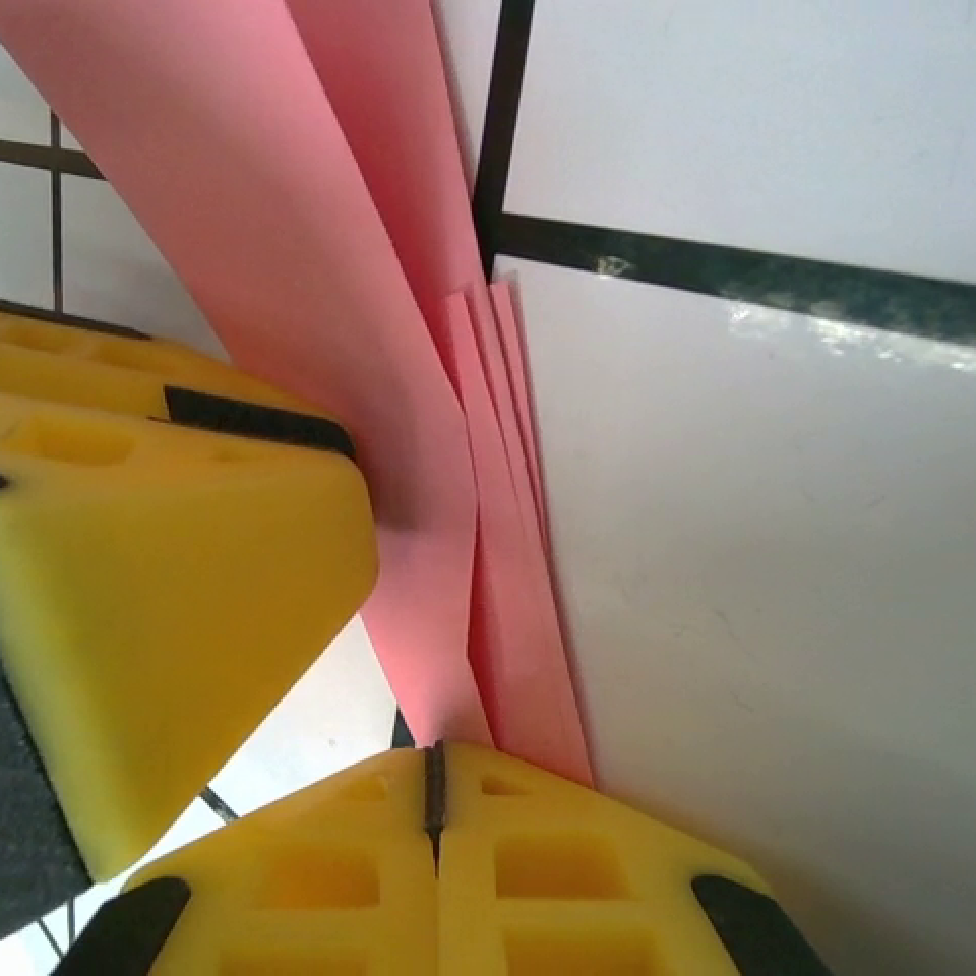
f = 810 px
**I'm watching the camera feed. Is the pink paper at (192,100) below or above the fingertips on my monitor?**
The pink paper at (192,100) appears above the fingertips in the picture.

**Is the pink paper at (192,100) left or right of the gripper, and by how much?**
3.0 cm to the left or so.

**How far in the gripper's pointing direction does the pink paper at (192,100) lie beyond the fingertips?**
I'd say 4.1 cm.

